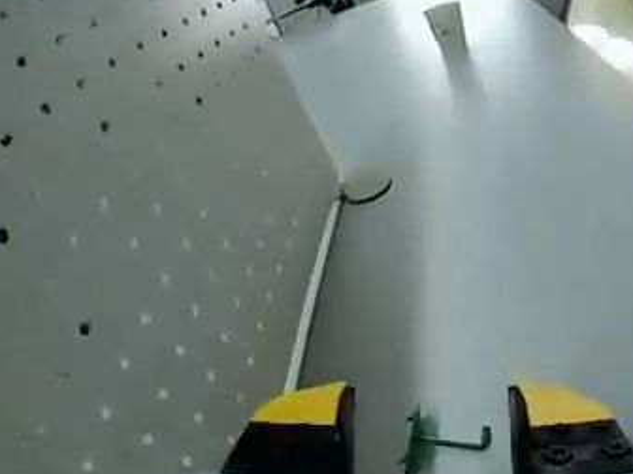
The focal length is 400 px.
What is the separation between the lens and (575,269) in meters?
0.221

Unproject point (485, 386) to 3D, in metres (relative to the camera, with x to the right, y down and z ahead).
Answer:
(0.092, 0.089, 0.204)

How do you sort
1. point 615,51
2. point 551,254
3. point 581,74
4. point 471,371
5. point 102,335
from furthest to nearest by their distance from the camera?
point 615,51 > point 581,74 > point 551,254 > point 471,371 > point 102,335

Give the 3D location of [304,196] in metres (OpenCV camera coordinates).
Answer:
(-0.011, -0.035, 0.353)

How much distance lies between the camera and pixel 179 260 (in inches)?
8.23

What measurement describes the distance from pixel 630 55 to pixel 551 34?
2.001 metres

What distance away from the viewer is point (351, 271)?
33.3 centimetres

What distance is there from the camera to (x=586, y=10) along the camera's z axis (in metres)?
2.435

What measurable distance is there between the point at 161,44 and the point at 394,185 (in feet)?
0.870

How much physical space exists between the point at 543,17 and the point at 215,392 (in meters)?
0.801

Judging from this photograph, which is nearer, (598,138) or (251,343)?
(251,343)

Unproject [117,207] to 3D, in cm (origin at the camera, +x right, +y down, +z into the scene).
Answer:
(-9.8, -1.1, 17.7)

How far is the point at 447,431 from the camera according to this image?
7.70 inches

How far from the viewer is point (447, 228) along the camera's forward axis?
12.31 inches

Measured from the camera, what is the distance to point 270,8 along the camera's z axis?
14.703 ft

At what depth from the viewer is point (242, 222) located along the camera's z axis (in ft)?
0.874

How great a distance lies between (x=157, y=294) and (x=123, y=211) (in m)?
0.043

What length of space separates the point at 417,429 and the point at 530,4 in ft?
2.951

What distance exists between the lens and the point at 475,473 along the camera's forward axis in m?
0.170

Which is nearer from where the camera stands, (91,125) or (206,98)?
(91,125)

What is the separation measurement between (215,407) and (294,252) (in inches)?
5.87

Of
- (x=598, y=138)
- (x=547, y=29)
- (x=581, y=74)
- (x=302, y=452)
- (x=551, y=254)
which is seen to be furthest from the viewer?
(x=547, y=29)

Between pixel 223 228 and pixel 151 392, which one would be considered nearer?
pixel 151 392
